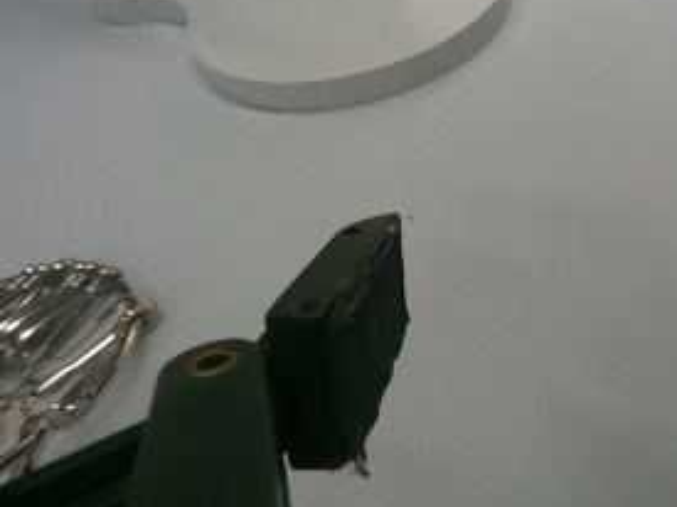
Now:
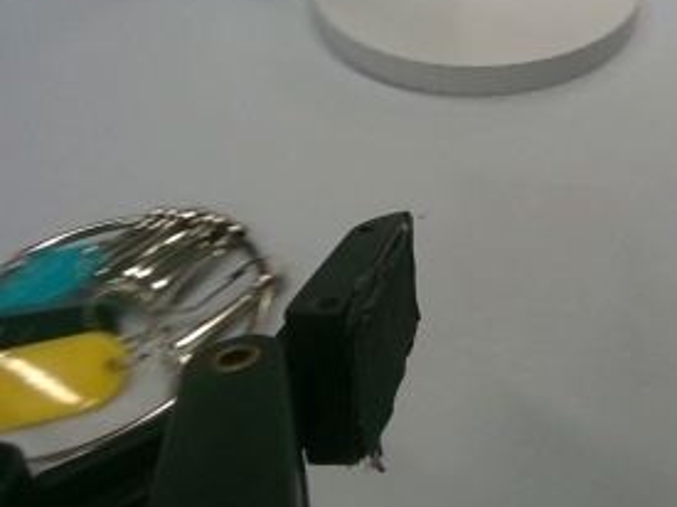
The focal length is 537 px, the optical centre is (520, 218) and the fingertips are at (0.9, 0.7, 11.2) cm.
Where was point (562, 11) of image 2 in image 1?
[430, 5]
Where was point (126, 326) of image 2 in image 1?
out of view
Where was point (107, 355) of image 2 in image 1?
out of view
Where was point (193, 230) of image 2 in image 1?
[63, 280]
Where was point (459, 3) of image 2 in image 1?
[329, 19]
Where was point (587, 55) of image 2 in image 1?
[459, 45]
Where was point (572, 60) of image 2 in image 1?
[443, 53]
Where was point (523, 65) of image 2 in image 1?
[393, 66]
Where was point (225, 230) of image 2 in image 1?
[96, 275]
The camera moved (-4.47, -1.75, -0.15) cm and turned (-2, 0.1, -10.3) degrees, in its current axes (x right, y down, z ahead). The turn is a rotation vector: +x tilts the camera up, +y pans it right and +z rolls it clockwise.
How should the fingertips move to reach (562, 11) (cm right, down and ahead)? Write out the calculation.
Same point in image 1: (430, 5)
Lens distortion: small
Corrected for the turn = (430, 5) rotated by (2, -0.1, 10.3) degrees = (470, -30)
Disparity in x = 470 − 562 = -92 px
Pixels from centre = 470 − 520 = -50 px
Depth = (focal length × move right − pixels from centre × move ahead) / disparity = (537 × (-4.47) − (-50) × (-0.15)) / (-92) = (-2400.39 − 7.5) / (-92) = -2407.89 / (-92) = 26.2 cm
Right of the camera = (x − centre x) × depth / focal length = (562 − 520) × 26.2 / 537 = 2.0 cm
Down from the camera = (y − centre y) × depth / focal length = (11 − 218) × 26.2 / 537 = -10.1 cm
From the fingertips = (right, down, depth) − fingertips = (2.0, -10.1, 26.2) − (0.9, 0.7, 11.2) = (1.1, -10.8, 15.0) cm
Between the fingers? no
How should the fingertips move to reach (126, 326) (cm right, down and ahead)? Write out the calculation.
Same point in image 1: out of view, so can't triangulate
Depth ≈ 15.9 cm
Right of the camera = (x − centre x) × depth / focal length = (126 − 520) × 15.9 / 537 = -11.7 cm
Down from the camera = (y − centre y) × depth / focal length = (326 − 218) × 15.9 / 537 = 3.2 cm
From the fingertips = (right, down, depth) − fingertips = (-11.7, 3.2, 15.9) − (0.9, 0.7, 11.2) = (-12.6, 2.5, 4.7) cm
Between the fingers? no
